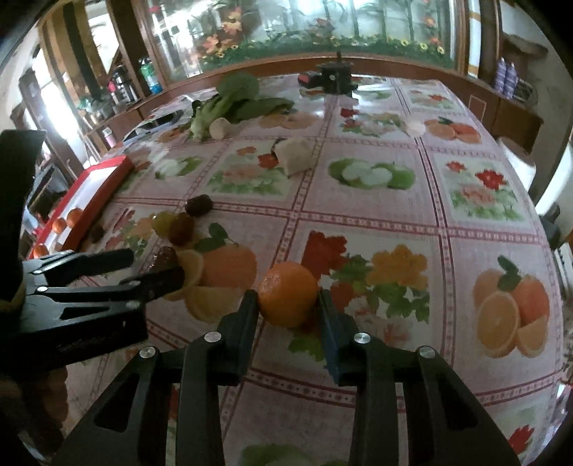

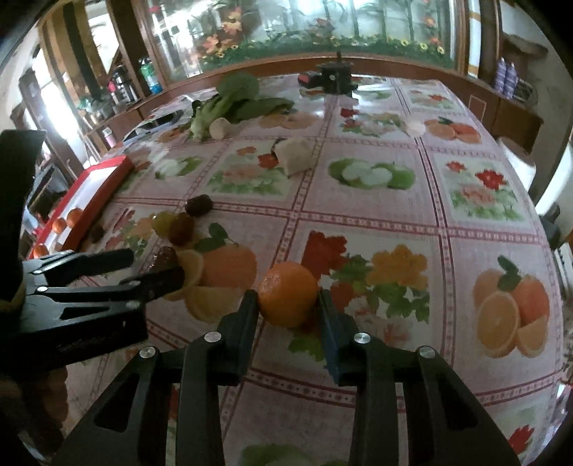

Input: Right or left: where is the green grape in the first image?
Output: left
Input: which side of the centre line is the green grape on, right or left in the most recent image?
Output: left
